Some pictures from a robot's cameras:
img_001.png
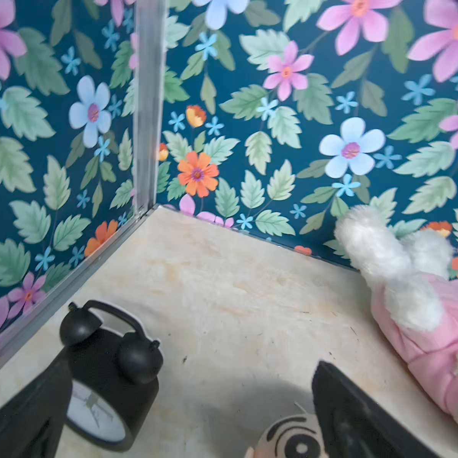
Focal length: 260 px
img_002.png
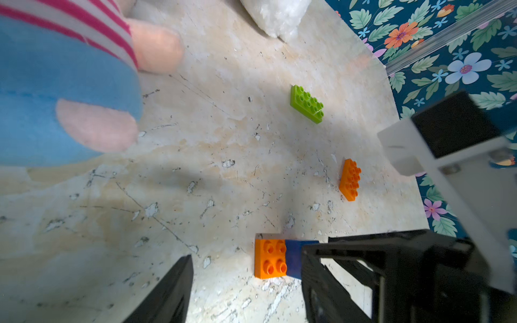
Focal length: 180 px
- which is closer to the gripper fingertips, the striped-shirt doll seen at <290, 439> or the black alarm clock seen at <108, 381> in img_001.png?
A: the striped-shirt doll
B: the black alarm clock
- B
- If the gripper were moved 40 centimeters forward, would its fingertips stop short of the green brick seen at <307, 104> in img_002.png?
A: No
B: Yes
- A
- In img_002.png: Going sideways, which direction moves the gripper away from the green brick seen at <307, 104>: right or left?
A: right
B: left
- B
